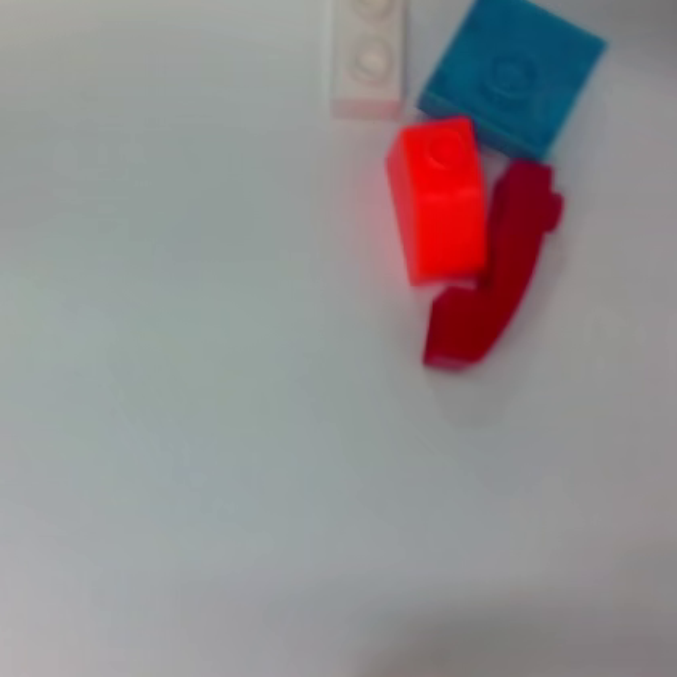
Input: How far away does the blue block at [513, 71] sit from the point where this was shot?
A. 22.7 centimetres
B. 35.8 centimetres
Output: A
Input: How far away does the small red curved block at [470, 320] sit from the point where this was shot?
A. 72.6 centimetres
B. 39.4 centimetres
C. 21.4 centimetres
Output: C
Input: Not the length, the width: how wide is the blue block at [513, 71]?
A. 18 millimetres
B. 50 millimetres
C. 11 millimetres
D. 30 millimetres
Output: D
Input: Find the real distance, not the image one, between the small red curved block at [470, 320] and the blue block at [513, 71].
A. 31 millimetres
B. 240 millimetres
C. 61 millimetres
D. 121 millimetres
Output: C
